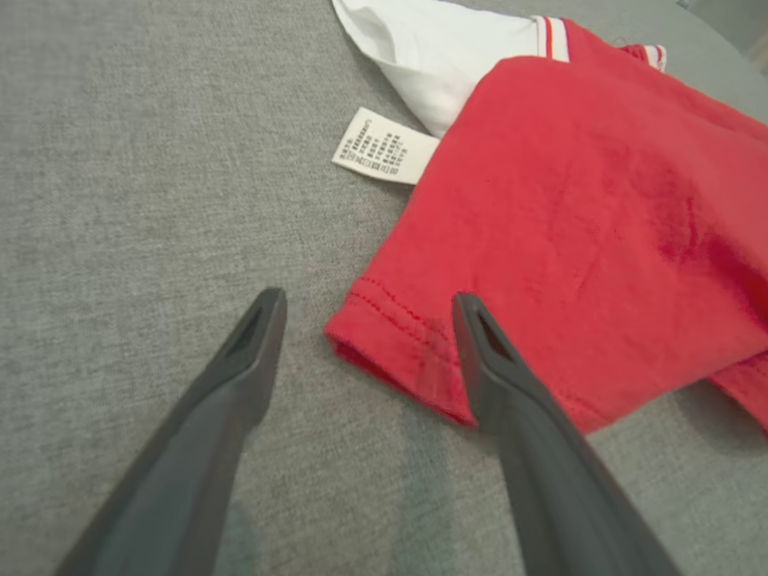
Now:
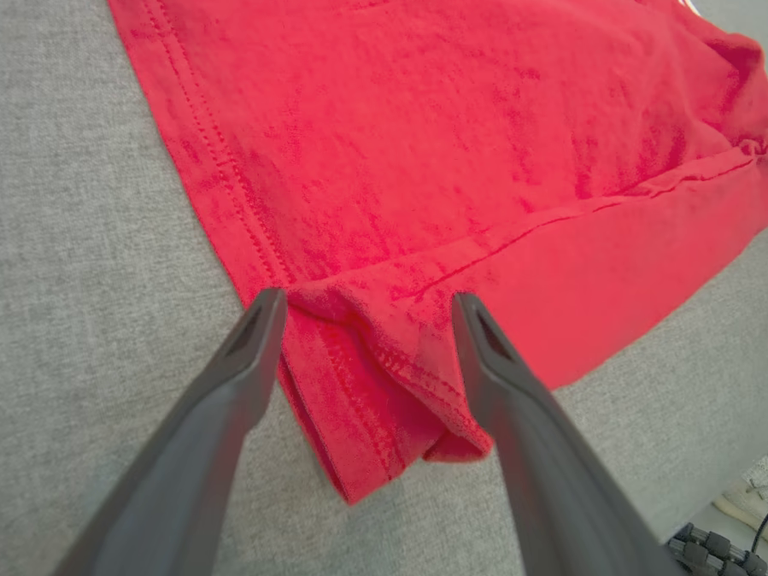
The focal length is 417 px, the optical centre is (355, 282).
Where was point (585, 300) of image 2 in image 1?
hidden
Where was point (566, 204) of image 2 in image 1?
hidden
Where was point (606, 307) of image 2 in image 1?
hidden
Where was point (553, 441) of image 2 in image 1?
on the gripper
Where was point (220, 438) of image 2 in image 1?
on the gripper
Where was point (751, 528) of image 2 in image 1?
out of view
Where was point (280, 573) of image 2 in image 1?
out of view
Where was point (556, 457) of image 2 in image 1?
on the gripper
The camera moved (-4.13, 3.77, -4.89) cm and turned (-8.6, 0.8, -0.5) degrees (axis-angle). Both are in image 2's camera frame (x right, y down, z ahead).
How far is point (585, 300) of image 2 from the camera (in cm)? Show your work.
Same point in image 1: hidden, so can't triangulate
Depth by eye ≈ 15.6 cm
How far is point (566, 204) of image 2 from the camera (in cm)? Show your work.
Same point in image 1: hidden, so can't triangulate
Depth by eye ≈ 16.9 cm
